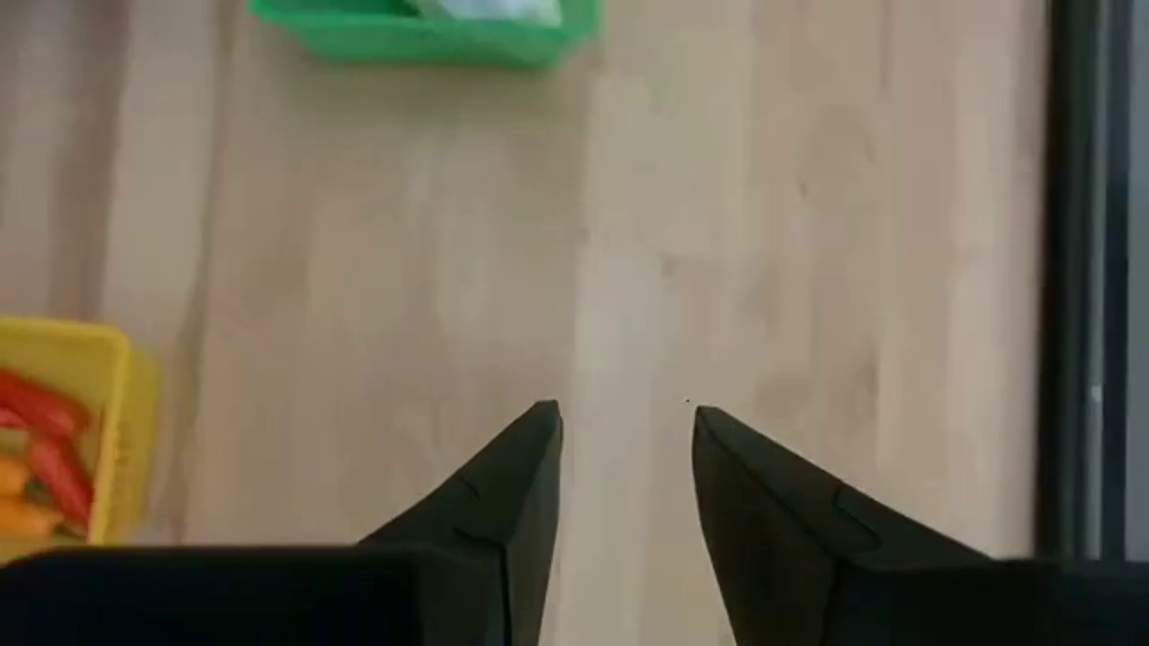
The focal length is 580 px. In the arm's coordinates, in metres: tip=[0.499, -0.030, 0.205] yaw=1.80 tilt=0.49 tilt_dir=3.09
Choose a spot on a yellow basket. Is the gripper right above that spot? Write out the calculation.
Yellow basket: pixel (78, 357)
Going straight down, the gripper lands at: (540, 401)
Error right in the image ≈ -0.220 m
Error up in the image ≈ 0.021 m
Image right, in the arm's axes = (cos(yaw), sin(yaw)) = (cos(1.80), sin(1.80)) = (-0.227, 0.974)
Image up, in the arm's axes = (-sin(yaw), cos(yaw)) = (-0.974, -0.227)
Move = error right × image right + error up × image up = -0.220 × (-0.227, 0.974) + 0.021 × (-0.974, -0.227) = (0.029, -0.219) m
Target = tip + move = (0.499, -0.030) + (0.029, -0.219) = (0.528, -0.249) m
Distance to move = √(0.029² + (-0.219)²) = 0.221 m
Lined up (within 0.02 m)? 0.221 ≥ 0.02, so no
